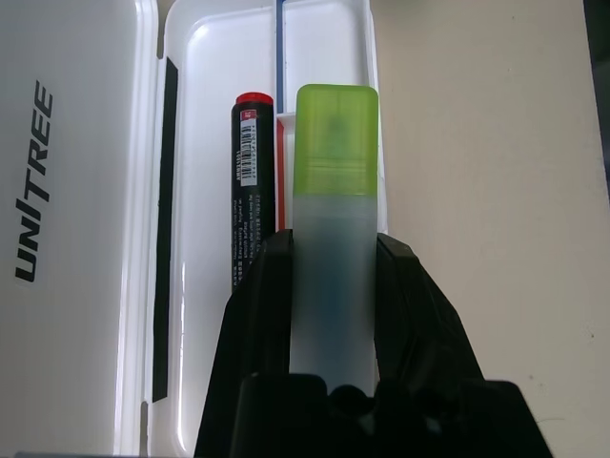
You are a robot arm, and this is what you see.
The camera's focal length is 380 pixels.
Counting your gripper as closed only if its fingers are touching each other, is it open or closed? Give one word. Open
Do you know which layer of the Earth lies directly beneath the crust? The mantle
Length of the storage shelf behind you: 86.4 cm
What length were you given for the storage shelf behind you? 86.4 cm
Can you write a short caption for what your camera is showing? A green-capped tube sits between black gripper fingers above an open white case.
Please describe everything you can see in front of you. I'm looking down at an open white case on a pale, beige surface, with the word UNITREE on its lid. A black marker-like item with a red end lies inside the case. A pale tube with a translucent green cap is between my black gripper fingers.
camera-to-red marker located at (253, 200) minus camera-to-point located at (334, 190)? The red marker located at (253, 200) is 1.1 in farther back.
